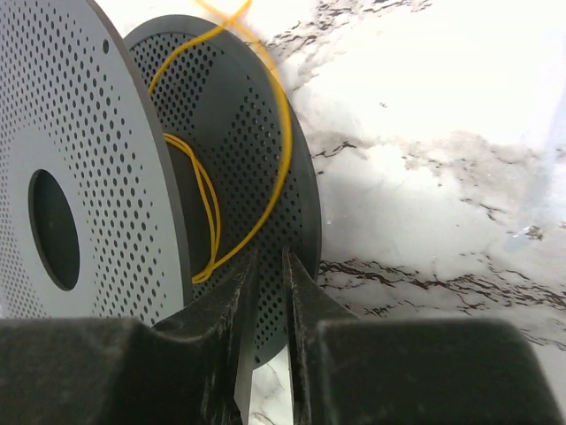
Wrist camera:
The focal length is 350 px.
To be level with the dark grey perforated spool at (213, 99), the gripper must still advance 58 millimetres.
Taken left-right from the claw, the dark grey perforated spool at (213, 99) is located 25 millimetres left.
